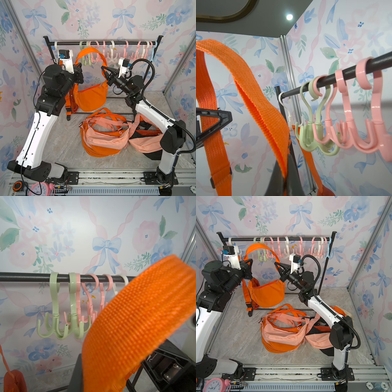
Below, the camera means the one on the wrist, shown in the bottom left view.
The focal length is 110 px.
Comparing the spot at (135, 251) with the spot at (129, 295), the object at greater depth is the spot at (135, 251).
Of the spot at (181, 238) and the spot at (2, 238), the shallower in depth is the spot at (2, 238).
The camera is separated from the spot at (107, 224) by 46 centimetres.
